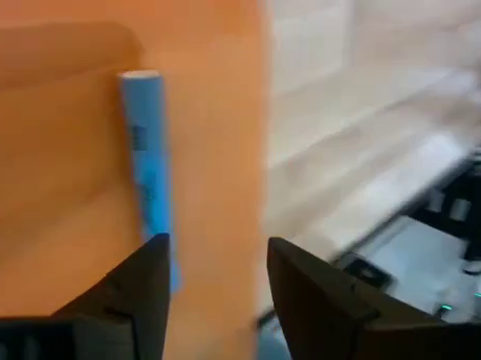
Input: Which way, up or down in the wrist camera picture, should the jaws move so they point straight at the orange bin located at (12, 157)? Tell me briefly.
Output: Go up to aim at the orange bin located at (12, 157).
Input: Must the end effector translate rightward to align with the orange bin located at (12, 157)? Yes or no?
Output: No.
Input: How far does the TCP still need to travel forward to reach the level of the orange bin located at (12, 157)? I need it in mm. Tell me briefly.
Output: 33 millimetres in the pointing direction.
